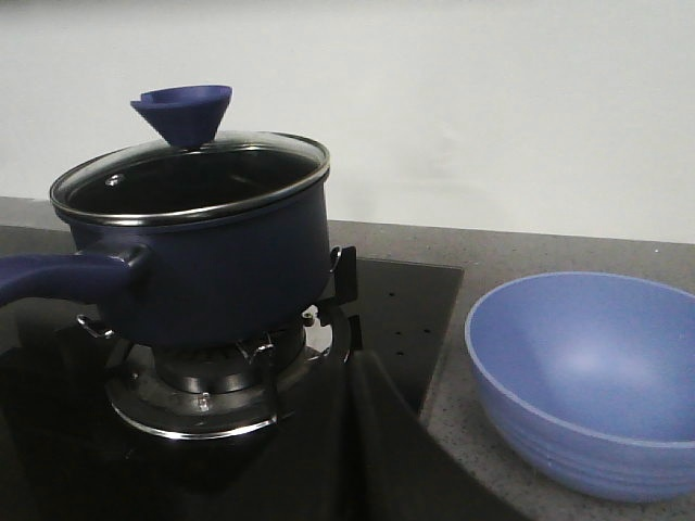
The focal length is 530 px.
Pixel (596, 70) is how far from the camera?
Looks like 50 centimeters.
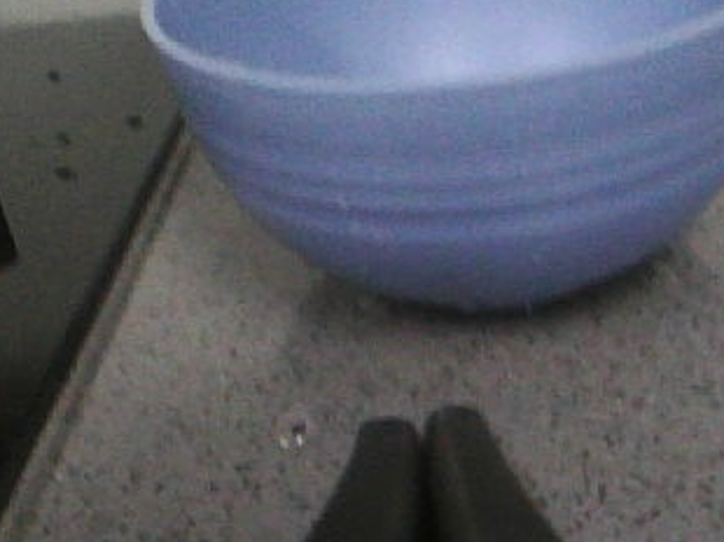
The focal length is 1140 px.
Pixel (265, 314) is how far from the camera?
Looks like 28 centimeters.
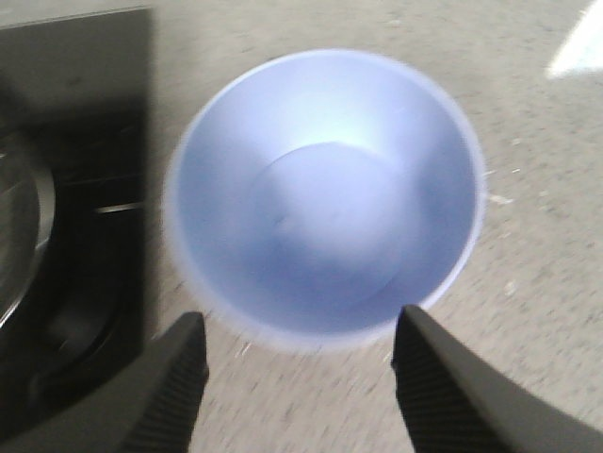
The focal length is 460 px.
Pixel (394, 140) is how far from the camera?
Looks like 27 centimeters.
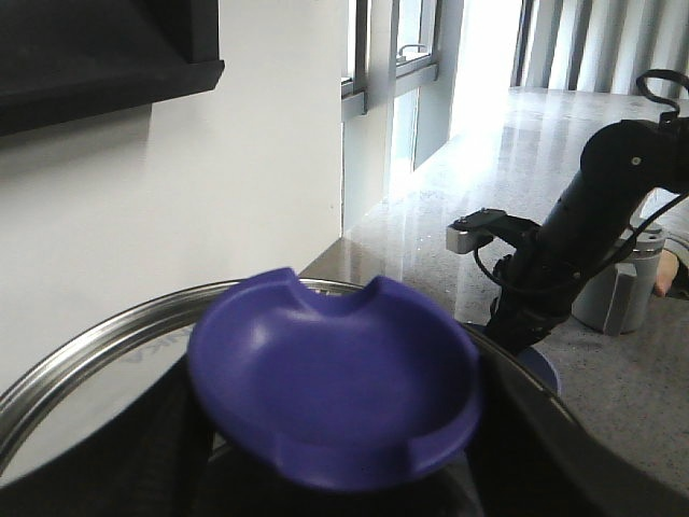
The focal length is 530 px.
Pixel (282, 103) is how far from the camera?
Looks like 63 centimeters.
